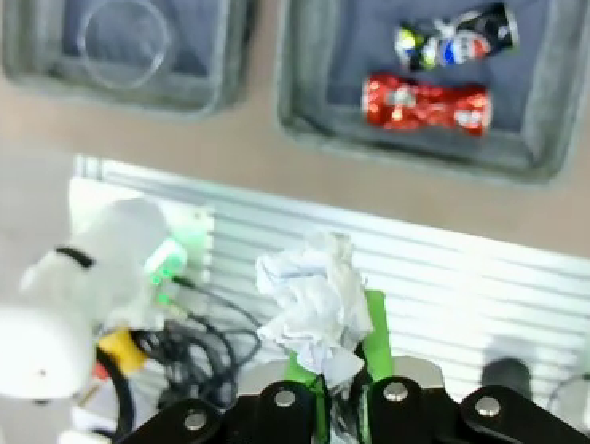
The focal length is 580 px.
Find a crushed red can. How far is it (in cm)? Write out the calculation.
Position in the image: (397, 104)
Endpoints: (362, 99), (492, 111)
Span in pixels = √((492 - 362)² + (111 - 99)²) = 131 px
True span ≈ 12.5 cm
Depth = focal length · true span / span in pixels = 580 · 12.5 / 131 = 55.3 cm
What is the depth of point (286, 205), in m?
0.820
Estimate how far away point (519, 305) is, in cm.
79.5
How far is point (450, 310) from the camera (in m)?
0.821
